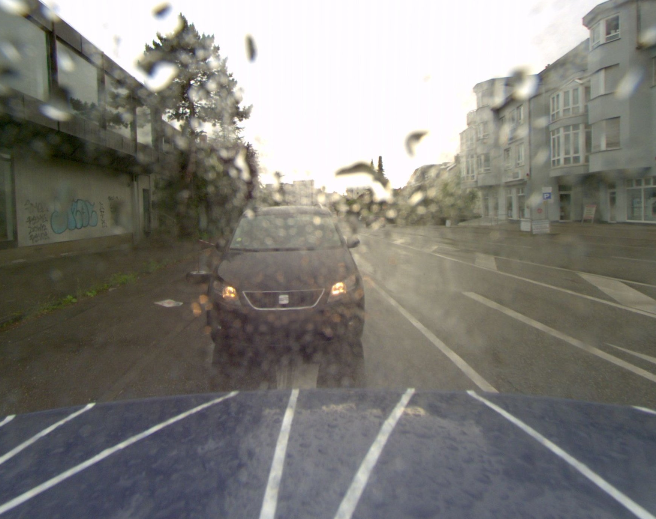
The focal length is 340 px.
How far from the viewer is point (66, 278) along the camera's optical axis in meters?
7.93

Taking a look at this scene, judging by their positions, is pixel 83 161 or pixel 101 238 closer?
pixel 83 161

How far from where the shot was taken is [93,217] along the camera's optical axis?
12.9 m

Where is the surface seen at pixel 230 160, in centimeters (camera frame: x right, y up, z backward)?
(-826, 832, -2731)

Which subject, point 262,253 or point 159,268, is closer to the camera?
point 262,253

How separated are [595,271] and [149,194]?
18.7 m

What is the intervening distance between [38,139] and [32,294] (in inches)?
193

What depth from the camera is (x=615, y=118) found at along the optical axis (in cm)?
1899

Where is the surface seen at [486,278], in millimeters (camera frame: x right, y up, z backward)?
(3667, -389, -8536)

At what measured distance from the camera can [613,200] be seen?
73.3 ft

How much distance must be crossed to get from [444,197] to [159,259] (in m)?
36.0

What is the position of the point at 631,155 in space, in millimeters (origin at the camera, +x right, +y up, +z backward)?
(15635, 5512, -18790)

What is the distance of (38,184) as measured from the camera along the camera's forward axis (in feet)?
32.5

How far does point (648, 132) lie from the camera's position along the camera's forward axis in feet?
60.8

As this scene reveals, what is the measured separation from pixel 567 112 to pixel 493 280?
775 inches

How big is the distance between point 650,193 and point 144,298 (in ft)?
92.0

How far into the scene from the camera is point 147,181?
17314 millimetres

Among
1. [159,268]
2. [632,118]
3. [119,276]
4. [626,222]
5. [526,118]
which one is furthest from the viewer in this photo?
[526,118]

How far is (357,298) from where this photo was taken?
3771mm

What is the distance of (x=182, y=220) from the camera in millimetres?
18258

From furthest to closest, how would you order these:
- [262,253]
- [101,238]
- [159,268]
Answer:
[101,238] → [159,268] → [262,253]

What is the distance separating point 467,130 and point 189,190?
2641 cm

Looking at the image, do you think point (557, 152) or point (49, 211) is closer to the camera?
point (49, 211)
